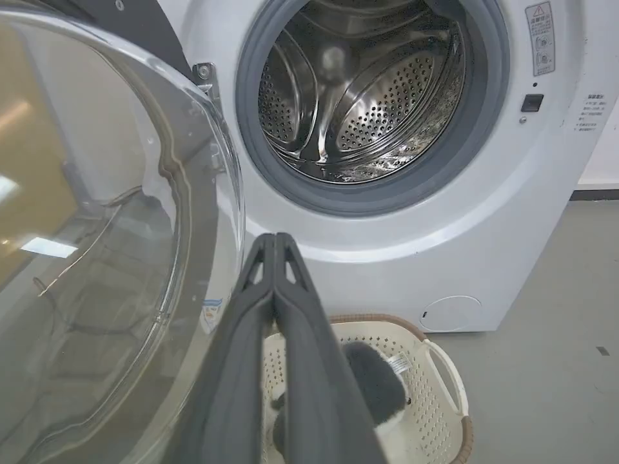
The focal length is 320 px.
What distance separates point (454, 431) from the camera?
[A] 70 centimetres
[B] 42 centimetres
B
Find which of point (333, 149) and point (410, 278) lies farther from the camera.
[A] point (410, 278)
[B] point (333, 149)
B
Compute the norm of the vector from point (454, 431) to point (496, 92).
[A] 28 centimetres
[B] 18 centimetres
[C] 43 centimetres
C
